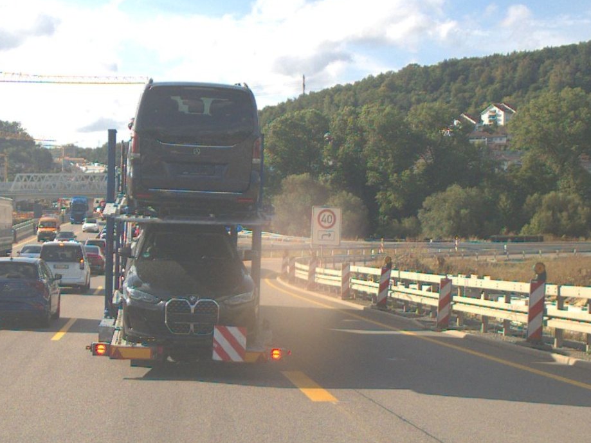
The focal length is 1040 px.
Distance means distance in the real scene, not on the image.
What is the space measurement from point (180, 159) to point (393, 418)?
4.94 meters

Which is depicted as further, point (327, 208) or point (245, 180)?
point (327, 208)

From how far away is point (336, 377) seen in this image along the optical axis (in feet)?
46.0

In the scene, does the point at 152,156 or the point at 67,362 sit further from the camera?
the point at 67,362

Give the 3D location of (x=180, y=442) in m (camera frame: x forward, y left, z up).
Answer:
(8.82, 0.98, -1.81)

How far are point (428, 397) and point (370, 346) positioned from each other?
6.75m

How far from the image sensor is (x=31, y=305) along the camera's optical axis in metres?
20.8

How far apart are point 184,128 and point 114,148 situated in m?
3.21

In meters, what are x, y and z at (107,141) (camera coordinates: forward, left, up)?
(16.41, 2.99, 1.22)

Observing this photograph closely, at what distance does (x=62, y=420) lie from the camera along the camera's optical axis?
383 inches

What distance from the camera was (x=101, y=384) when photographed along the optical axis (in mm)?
12696

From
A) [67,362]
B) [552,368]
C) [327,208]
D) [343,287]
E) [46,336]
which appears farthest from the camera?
[327,208]

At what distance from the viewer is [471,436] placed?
963 centimetres

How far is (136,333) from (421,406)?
12.9 feet

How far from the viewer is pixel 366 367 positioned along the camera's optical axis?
607 inches

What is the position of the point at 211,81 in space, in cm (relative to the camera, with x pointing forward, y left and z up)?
(1385, 112, 177)

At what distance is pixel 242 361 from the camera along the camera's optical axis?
13.2m

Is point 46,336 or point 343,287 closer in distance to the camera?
point 46,336

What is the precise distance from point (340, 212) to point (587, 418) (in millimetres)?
34130

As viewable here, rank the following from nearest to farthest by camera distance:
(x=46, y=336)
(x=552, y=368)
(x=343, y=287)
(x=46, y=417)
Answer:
(x=46, y=417)
(x=552, y=368)
(x=46, y=336)
(x=343, y=287)

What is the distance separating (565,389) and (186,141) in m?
5.70

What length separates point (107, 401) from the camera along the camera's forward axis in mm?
11168

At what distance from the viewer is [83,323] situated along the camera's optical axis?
23247 mm
